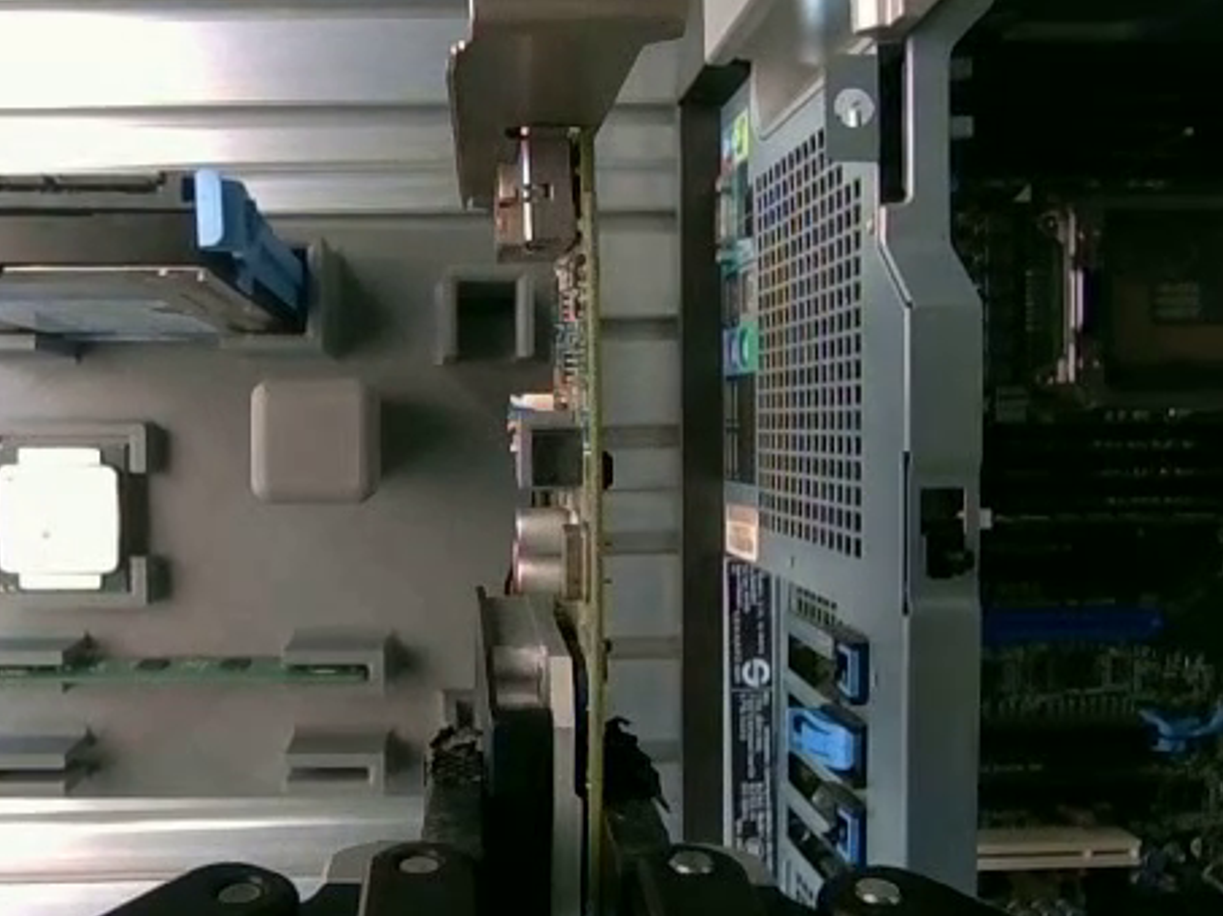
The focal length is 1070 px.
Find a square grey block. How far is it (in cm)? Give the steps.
Location: (311, 425)
Opposite edges: (252, 439), (379, 439)
Span in pixels = 379 − 252 = 127 px
Actual span ≈ 2.9 cm
Depth = focal length × actual span ÷ span in pixels = 1070 × 2.9 ÷ 127 = 24.4 cm
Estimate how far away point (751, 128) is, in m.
0.341
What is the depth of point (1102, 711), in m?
0.386
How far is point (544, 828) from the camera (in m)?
0.132
